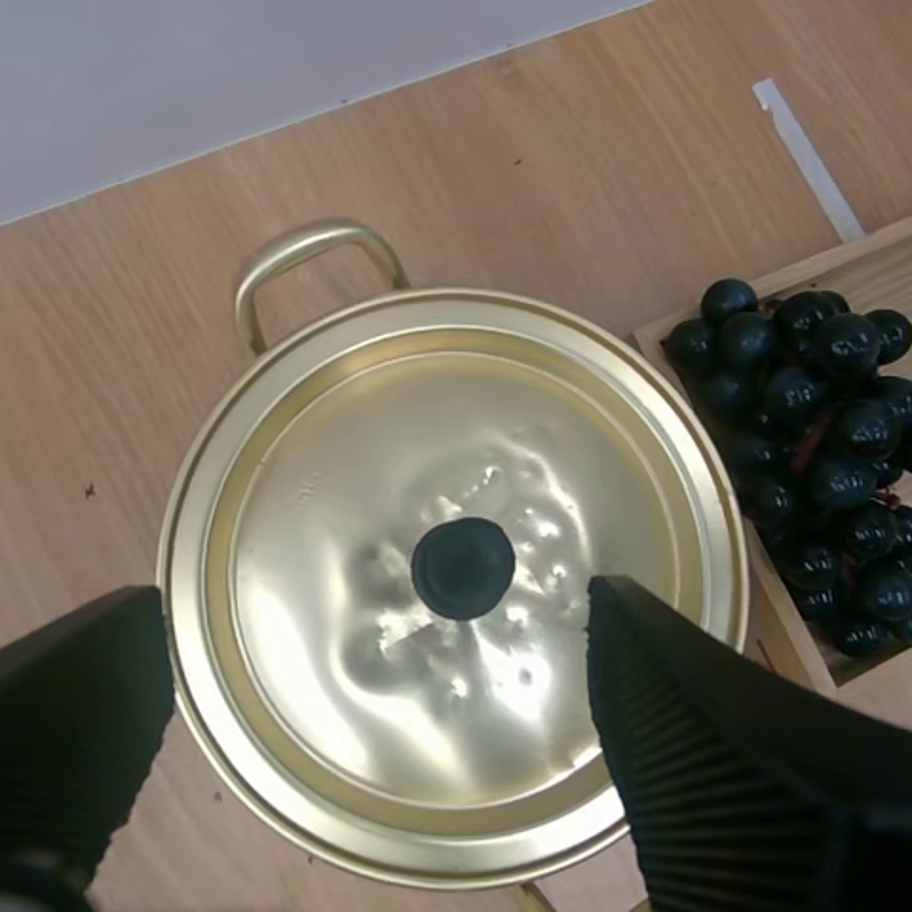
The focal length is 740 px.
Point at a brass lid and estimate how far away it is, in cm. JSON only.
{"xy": [418, 745], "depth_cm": 21.0}
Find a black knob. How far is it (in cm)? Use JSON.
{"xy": [464, 561], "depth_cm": 19.1}
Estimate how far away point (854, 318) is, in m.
0.244
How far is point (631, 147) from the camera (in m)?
0.338
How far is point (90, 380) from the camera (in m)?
0.291
